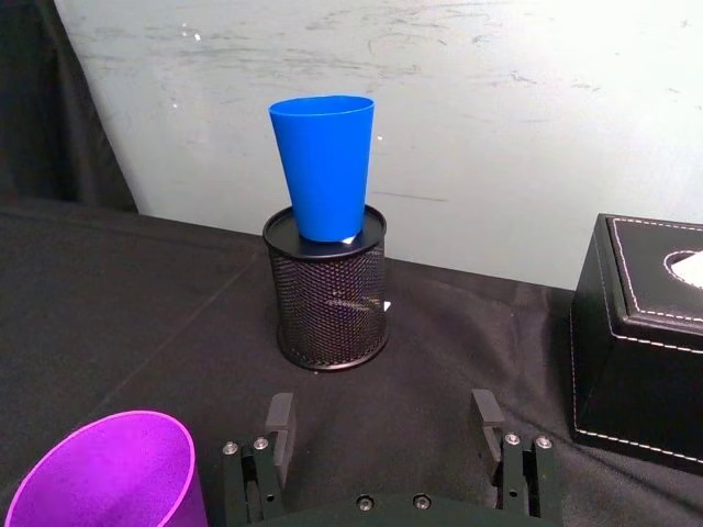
Q1. Wider than 23 millimetres? I mean the blue cup. Yes or no?
A1. yes

Q2. From the image, estimate how long the blue cup really is.
A2. Maybe 97 millimetres.

Q3. what depth is the blue cup at
A3. Roughly 247 millimetres.

